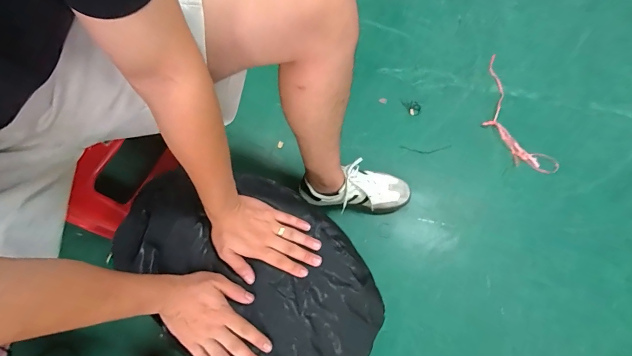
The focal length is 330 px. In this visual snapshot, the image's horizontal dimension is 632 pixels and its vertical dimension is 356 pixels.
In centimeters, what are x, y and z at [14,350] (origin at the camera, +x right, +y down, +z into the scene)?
(-62.1, 35.5, 67.8)

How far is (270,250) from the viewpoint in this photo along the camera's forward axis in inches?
21.16

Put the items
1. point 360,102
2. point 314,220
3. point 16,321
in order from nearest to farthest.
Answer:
point 16,321, point 314,220, point 360,102

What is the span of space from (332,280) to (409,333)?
352mm

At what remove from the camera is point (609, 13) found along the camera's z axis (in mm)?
1013

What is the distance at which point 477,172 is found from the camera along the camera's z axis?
2.814 feet

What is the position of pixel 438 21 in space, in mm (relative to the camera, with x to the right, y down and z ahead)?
(380, -488, 1023)

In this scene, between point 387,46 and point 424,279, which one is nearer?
point 424,279

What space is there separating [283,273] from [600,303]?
0.76 metres

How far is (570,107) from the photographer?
0.92 metres

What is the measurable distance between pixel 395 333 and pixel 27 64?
78.4 centimetres

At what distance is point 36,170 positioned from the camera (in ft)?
1.43

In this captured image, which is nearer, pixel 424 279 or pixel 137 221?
pixel 137 221

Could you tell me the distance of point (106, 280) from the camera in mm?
417

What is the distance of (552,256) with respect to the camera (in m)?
0.80

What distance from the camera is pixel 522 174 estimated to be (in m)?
0.87

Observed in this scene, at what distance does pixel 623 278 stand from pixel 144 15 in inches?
42.03

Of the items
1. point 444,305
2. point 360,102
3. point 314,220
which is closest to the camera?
point 314,220

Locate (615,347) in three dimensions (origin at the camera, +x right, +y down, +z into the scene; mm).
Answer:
(671, 379, 735)

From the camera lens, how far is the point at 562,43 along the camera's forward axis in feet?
3.31

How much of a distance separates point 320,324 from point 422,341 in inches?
14.51

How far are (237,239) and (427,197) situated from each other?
20.10 inches

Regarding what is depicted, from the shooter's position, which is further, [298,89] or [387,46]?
[387,46]
